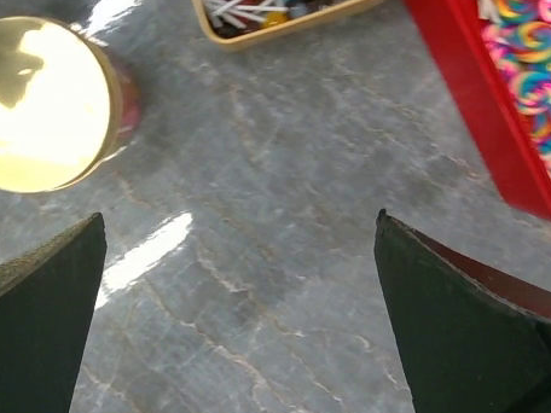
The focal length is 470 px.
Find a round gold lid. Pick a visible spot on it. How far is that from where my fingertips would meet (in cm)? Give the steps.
Where the fingertips would meet: at (239, 227), depth: about 14.9 cm
Round gold lid: at (23, 93), depth: about 21.8 cm
Ahead = object depth - fingertip depth = 21.8 - 14.9 = 6.9 cm
Right of the fingertips: about -10.1 cm
Down from the fingertips: about -5.2 cm
Total distance = sqrt(ahead^2 + right^2 + down^2) = sqrt(6.9^2 + (-10.1)^2 + (-5.2)^2) = 13.3 cm
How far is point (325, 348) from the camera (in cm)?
30.7
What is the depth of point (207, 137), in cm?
28.8
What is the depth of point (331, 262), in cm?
30.0
